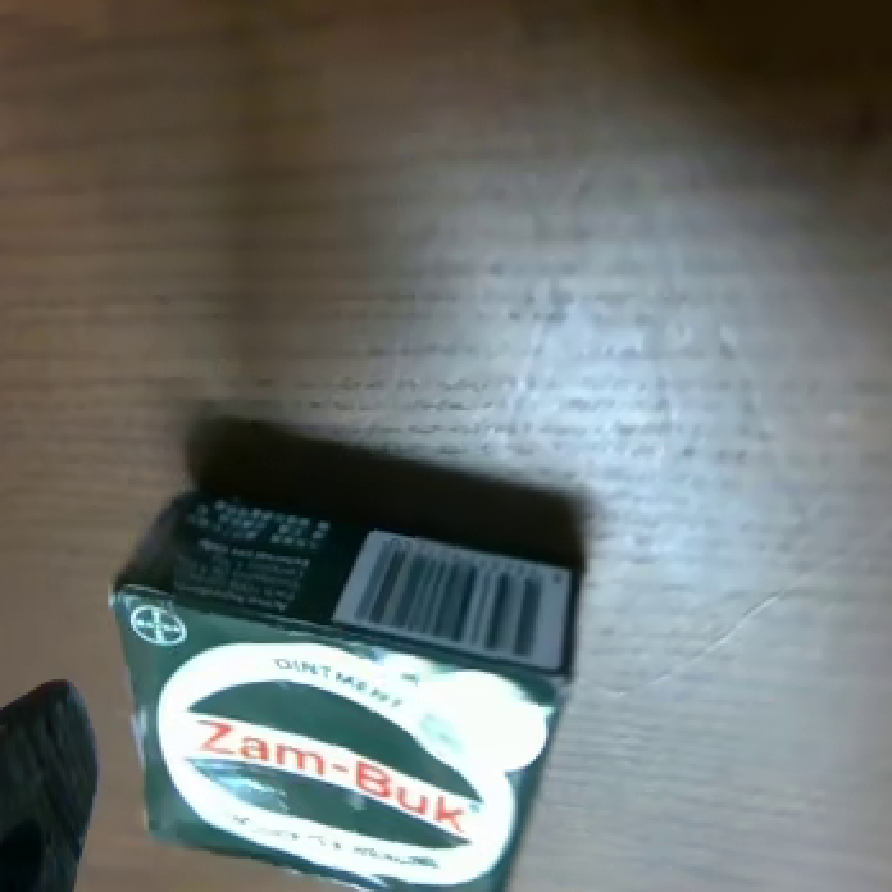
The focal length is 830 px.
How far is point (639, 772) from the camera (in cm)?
14.8
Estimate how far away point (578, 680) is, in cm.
13.9
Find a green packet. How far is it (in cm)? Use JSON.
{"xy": [347, 649], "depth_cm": 10.9}
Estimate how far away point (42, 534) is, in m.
0.144
